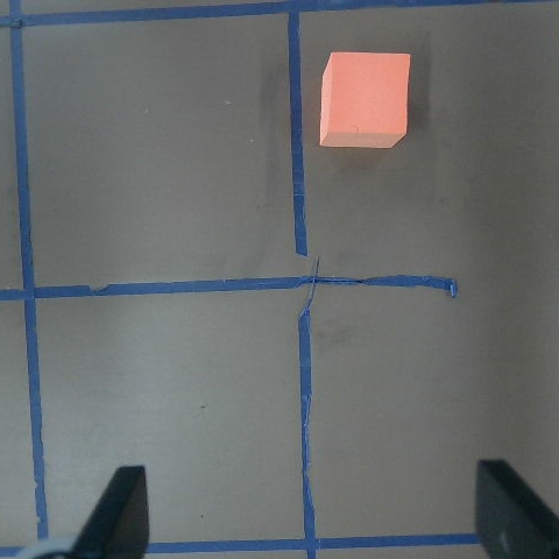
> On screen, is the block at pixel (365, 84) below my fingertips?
No.
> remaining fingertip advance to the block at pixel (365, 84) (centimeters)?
Close to 27.0cm.
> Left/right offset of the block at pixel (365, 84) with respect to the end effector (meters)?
That's 0.059m right.
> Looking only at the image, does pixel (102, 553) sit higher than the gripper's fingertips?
No.
